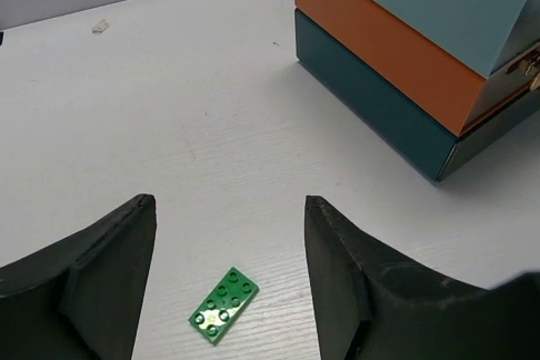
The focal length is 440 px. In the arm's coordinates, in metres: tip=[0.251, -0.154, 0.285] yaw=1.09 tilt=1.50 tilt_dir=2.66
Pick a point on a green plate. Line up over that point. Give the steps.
Green plate: at (225, 302)
Going straight down, the gripper lands at: (266, 358)
Gap right in the picture ≈ -0.036 m
Gap up in the picture ≈ 0.047 m
Picture right, in the arm's axes = (cos(yaw), sin(yaw)) = (cos(1.09), sin(1.09)) = (0.462, 0.887)
Picture up, in the arm's axes = (-sin(yaw), cos(yaw)) = (-0.887, 0.462)
Move = gap right · picture right + gap up · picture up = -0.036 · (0.462, 0.887) + 0.047 · (-0.887, 0.462) = (-0.058, -0.010) m
New position = tip + move = (0.251, -0.154) + (-0.058, -0.010) = (0.193, -0.164) m
Distance to move = √((-0.058)² + (-0.010)²) = 0.059 m
Already lined up (within 0.02 m)? 0.059 ≥ 0.02, so no
